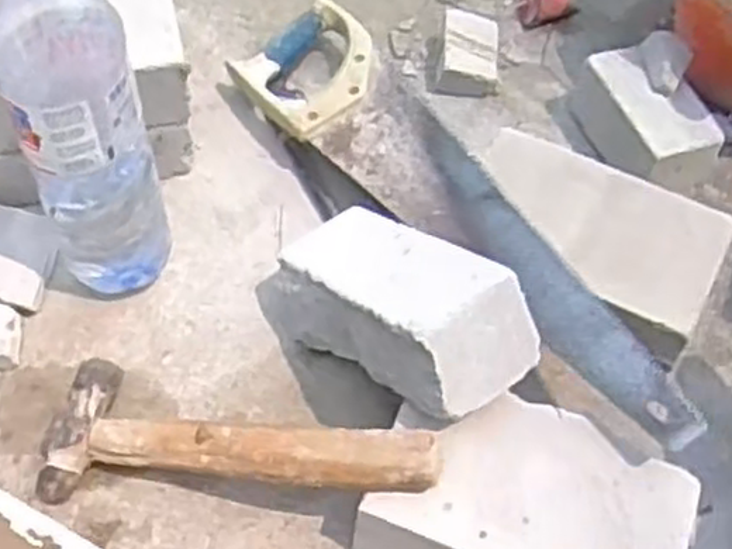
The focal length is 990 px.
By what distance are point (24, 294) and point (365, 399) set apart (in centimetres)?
29.0

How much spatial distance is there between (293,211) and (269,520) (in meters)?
0.27

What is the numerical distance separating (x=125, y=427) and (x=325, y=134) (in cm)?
30.4

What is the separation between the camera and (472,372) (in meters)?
0.63

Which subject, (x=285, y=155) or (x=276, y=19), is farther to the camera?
(x=276, y=19)

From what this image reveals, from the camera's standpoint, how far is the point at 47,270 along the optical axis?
80.8 cm

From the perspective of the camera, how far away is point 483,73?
2.999 feet

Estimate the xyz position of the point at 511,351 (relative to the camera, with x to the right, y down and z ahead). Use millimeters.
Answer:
(94, 50, 647)

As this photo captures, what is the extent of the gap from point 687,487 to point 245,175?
0.45 m

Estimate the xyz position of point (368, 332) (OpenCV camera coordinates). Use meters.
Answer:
(0.001, 0.040, 0.672)

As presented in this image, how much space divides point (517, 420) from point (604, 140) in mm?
336

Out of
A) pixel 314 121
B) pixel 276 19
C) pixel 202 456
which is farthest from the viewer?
pixel 276 19

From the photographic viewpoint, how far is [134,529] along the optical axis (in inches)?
27.74

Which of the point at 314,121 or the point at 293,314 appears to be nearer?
the point at 293,314

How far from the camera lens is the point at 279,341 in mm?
792

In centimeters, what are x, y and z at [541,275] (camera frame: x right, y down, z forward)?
(12.7, 0.0, 72.4)

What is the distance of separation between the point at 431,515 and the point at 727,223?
320 millimetres

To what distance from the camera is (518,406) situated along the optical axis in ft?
2.23

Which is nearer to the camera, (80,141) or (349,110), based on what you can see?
(80,141)

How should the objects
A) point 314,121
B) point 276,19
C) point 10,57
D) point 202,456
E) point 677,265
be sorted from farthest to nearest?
point 276,19
point 314,121
point 677,265
point 202,456
point 10,57

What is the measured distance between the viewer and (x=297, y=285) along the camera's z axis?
2.430 ft

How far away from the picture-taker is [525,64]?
3.166ft

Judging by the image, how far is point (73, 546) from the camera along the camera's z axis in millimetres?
488
